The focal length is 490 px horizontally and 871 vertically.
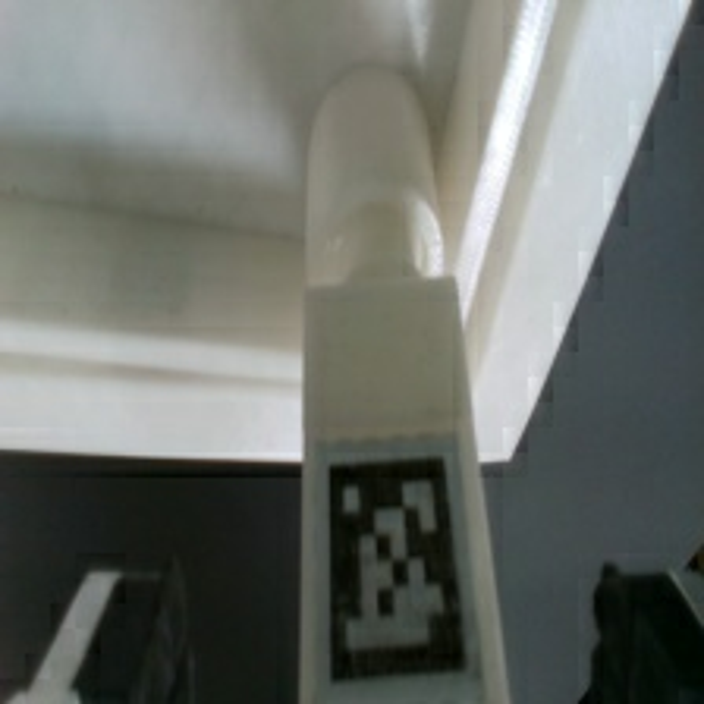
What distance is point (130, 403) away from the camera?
0.136 m

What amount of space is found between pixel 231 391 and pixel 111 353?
3.0cm

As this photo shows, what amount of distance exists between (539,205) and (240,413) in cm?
8.5

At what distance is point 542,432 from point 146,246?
0.498 ft

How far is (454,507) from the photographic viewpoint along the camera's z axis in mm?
84

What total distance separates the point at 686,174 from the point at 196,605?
22.6cm

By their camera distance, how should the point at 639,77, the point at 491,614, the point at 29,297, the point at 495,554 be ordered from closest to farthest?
the point at 491,614
the point at 639,77
the point at 29,297
the point at 495,554

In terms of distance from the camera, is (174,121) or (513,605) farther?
(513,605)

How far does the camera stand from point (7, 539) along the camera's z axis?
0.211 meters

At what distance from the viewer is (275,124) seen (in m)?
0.133

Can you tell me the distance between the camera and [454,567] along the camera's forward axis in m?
0.081

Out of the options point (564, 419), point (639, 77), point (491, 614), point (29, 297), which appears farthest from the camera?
point (564, 419)

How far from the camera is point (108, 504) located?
0.204 metres

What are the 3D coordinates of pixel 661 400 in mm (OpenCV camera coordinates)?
(120, 12, 197)

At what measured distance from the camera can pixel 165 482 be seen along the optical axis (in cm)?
20.0

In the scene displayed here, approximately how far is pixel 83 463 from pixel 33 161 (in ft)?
0.264

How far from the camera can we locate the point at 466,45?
124 millimetres

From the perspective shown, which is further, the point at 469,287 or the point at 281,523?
the point at 281,523

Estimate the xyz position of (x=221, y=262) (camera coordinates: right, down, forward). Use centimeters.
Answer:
(-3.8, -1.3, 13.9)

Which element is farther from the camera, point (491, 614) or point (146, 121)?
point (146, 121)

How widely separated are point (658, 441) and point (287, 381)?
0.537 feet

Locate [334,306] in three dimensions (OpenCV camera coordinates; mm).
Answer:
(-4, -4, 84)

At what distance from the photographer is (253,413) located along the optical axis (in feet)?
0.462
